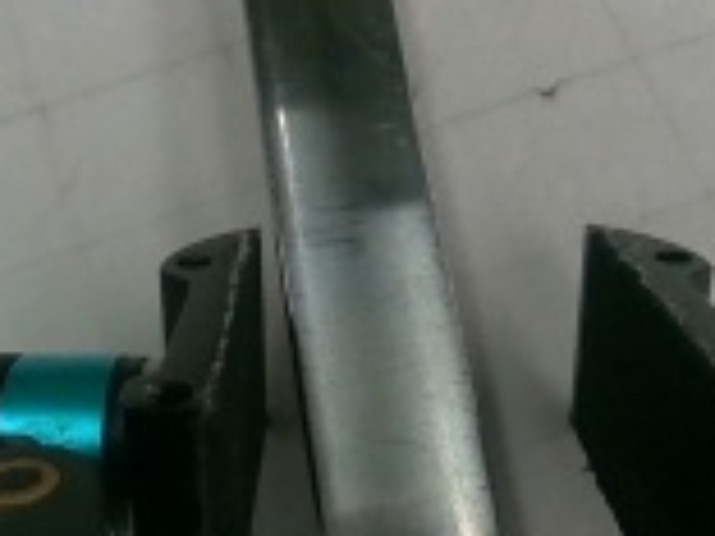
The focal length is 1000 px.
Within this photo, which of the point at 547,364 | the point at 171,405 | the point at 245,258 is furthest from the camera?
the point at 547,364

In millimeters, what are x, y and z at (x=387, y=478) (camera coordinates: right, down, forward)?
(2, 17, 82)

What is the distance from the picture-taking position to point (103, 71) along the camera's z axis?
0.407 feet

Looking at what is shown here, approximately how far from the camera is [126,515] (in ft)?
0.228

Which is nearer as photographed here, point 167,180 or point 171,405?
point 171,405

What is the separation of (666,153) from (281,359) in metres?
0.055

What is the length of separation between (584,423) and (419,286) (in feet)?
0.096

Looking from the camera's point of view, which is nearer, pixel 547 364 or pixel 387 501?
pixel 387 501

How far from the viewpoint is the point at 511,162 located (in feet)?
0.393

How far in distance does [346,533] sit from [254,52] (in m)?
0.048

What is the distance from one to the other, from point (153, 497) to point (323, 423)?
0.069ft

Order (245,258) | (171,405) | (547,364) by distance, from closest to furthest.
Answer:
(171,405)
(245,258)
(547,364)

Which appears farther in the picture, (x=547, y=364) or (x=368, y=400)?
(x=547, y=364)

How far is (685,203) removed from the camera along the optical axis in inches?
4.66

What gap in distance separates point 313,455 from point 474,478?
0.013 meters

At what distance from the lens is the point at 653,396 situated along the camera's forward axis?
82 mm

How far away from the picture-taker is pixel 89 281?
0.376 ft

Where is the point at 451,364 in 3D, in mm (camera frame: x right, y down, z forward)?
(8, 9, 89)

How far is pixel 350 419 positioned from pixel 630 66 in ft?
0.212

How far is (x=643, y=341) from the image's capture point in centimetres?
8.3

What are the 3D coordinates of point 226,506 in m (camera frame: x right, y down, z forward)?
(-0.010, 0.017, 0.073)

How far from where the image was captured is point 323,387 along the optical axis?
0.281 feet

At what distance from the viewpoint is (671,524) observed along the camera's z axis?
8.0 cm
